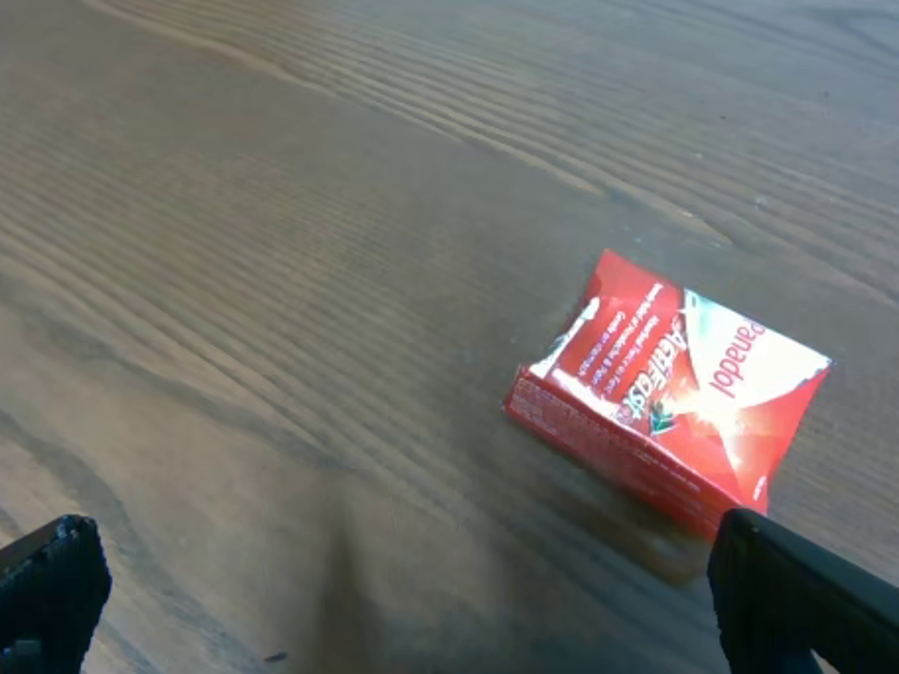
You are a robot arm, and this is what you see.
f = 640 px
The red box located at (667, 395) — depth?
20.2 cm

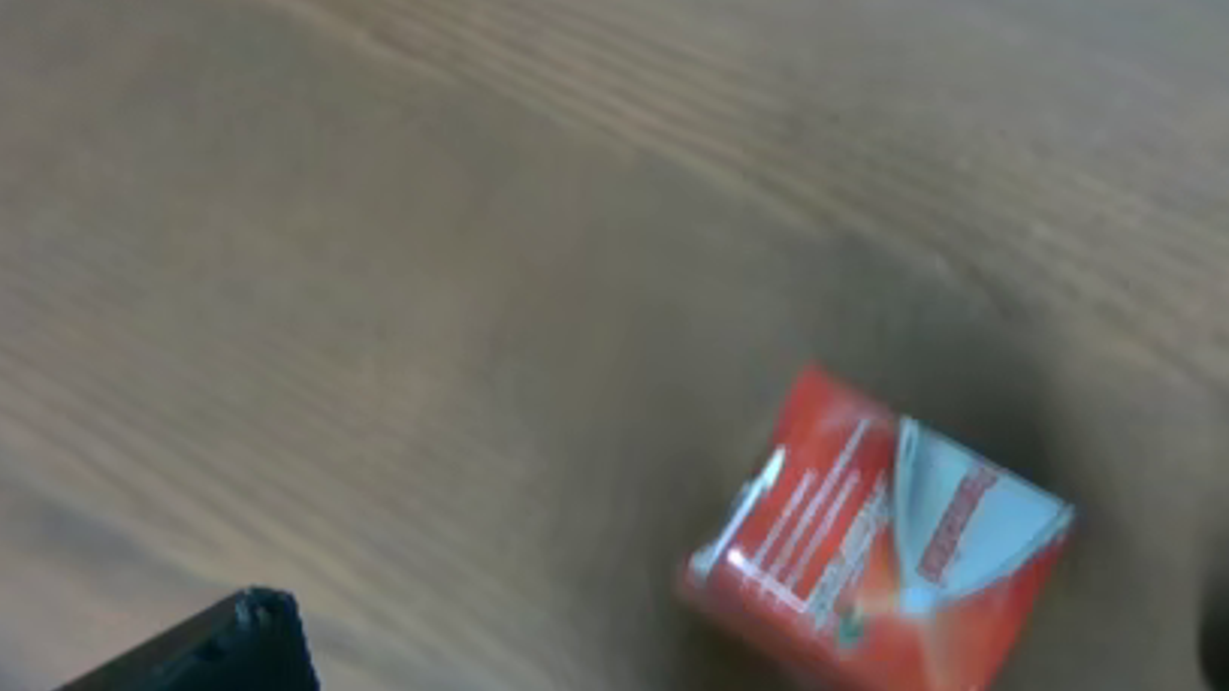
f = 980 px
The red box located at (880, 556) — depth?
25.0 cm

